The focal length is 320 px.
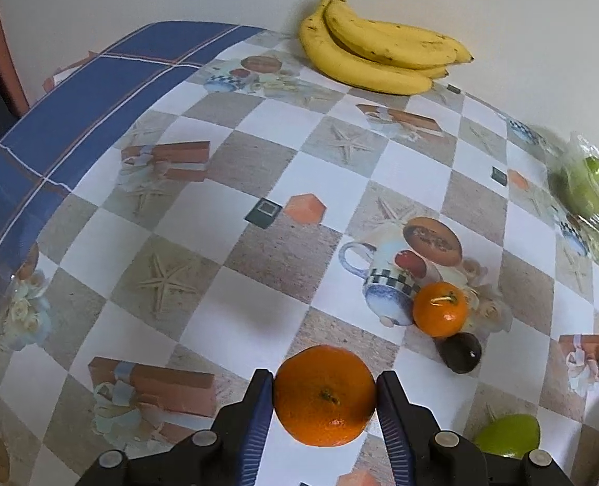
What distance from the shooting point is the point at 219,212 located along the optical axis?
0.241 meters

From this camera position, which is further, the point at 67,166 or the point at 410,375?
the point at 67,166

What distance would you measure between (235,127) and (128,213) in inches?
5.00

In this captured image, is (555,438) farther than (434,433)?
Yes

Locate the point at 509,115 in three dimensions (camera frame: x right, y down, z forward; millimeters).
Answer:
(295, -200, 368)

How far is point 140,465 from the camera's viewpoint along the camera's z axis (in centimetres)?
5.9

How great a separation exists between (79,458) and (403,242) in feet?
0.936

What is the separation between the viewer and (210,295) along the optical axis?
20.7cm

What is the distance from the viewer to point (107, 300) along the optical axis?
0.655 ft

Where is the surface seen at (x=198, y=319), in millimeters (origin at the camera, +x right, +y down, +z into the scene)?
(-67, 48, 198)

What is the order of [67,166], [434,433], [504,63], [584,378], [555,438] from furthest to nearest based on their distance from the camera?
[504,63] > [67,166] > [584,378] > [555,438] > [434,433]

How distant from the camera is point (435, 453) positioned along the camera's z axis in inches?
2.34

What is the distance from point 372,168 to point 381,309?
128 millimetres

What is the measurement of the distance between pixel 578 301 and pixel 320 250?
0.846 feet

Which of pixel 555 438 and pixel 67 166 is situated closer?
pixel 555 438

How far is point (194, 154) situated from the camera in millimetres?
271

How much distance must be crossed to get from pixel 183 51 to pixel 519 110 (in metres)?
0.482

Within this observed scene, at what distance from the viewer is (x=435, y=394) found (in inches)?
7.09

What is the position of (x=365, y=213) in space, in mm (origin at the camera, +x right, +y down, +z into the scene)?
(51, -24, 248)

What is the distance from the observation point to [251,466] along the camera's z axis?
6.8cm

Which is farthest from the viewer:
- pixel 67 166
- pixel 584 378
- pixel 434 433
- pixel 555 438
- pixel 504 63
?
pixel 504 63

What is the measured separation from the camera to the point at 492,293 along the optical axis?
0.221m

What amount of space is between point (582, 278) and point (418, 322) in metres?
0.219
